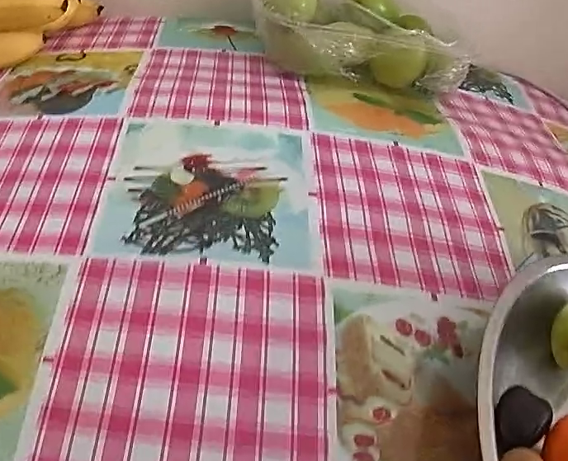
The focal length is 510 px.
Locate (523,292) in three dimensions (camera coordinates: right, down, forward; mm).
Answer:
(123, 23, 237)

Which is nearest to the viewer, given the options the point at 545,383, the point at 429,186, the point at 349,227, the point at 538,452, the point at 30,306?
the point at 538,452

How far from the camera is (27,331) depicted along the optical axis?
20.8cm

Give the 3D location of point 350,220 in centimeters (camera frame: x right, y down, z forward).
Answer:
(3.8, -0.7, 29.2)

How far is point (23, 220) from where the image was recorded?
0.26m

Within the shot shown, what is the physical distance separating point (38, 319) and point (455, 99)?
1.276 feet

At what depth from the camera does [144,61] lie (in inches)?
15.74

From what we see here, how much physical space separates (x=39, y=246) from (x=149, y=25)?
30.0 cm

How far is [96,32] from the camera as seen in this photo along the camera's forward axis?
0.44 metres

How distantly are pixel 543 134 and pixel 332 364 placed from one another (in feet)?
1.14

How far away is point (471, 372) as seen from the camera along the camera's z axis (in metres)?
0.23

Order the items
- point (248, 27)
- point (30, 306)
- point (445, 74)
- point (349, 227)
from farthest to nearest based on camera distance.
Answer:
point (248, 27)
point (445, 74)
point (349, 227)
point (30, 306)

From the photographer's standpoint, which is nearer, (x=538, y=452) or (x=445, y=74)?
(x=538, y=452)

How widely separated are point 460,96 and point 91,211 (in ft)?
1.13

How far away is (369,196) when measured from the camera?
1.011 feet

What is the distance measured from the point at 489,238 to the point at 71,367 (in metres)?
0.26

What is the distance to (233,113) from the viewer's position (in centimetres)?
34.7

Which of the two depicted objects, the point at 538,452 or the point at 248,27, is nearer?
the point at 538,452

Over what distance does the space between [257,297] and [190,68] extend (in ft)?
0.76

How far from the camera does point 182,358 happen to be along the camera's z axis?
213mm

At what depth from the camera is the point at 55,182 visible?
28.1cm

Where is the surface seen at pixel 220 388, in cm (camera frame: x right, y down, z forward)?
(-2.6, 6.6, 20.6)

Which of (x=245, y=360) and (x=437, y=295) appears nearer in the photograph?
(x=245, y=360)
